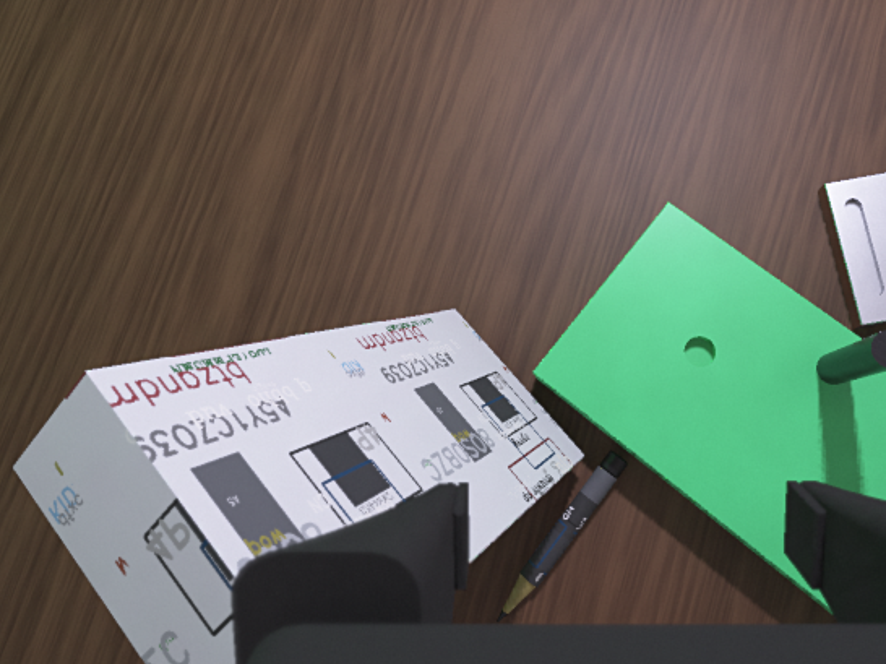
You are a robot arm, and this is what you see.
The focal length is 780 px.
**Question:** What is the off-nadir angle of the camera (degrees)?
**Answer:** ~13 degrees

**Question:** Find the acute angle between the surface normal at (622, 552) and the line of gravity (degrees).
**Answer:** ~0 degrees

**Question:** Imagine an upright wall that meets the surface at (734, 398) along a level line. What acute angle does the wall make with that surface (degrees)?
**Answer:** ~90 degrees

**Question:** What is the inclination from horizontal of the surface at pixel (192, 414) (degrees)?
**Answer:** ~69 degrees

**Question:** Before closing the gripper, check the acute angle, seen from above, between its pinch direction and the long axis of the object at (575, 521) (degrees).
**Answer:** ~52 degrees

